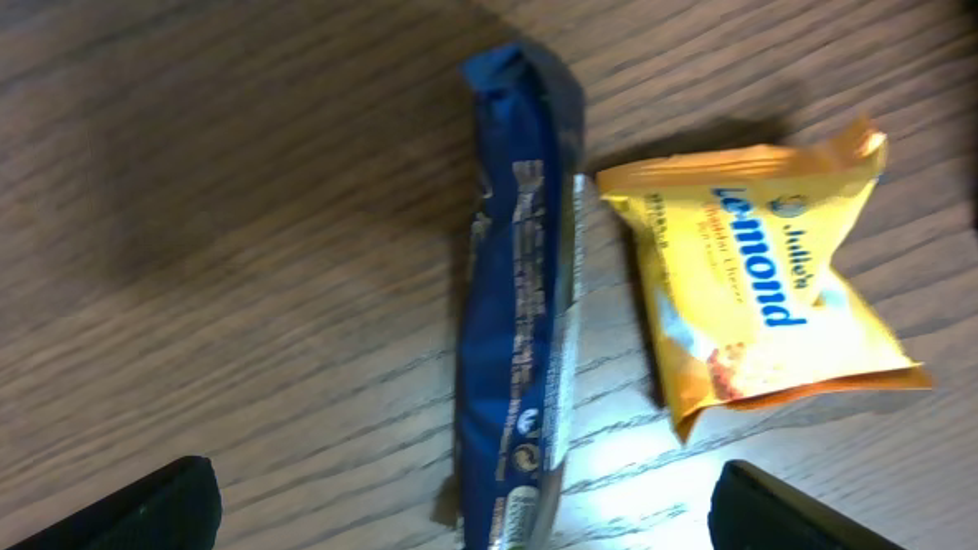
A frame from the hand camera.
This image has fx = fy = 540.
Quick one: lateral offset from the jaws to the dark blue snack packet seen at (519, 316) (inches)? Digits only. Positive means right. +0.6
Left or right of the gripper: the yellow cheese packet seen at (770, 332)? right
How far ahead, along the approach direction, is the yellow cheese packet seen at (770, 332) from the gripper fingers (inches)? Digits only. 1.8
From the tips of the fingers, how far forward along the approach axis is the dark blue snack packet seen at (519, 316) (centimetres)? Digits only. 4.6
